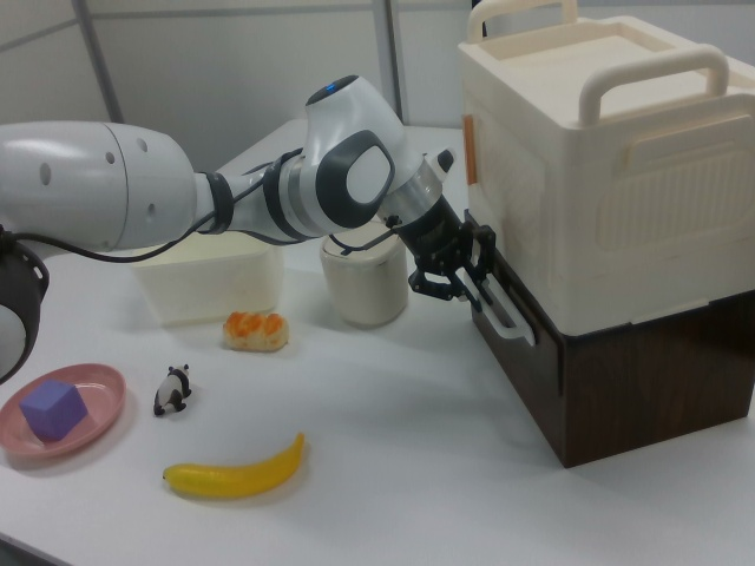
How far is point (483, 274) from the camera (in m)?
0.94
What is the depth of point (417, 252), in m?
0.89
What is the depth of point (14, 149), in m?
0.53
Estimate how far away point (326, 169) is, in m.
0.74
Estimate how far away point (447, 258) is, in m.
0.91
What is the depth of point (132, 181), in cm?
57.2
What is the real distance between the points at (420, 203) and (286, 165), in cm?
16.4
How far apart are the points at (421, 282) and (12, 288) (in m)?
0.53
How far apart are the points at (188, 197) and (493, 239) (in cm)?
42.9
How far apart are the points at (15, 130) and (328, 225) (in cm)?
31.8
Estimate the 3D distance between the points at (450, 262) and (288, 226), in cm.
22.9
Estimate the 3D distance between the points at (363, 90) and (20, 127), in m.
0.36
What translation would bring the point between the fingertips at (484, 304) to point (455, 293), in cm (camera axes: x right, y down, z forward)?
-4.1, -1.6, -2.5
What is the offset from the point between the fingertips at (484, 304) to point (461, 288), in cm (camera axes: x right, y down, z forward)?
-3.4, -2.3, -3.3
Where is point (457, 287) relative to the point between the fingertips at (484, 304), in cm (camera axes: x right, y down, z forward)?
-4.1, -2.4, -3.5
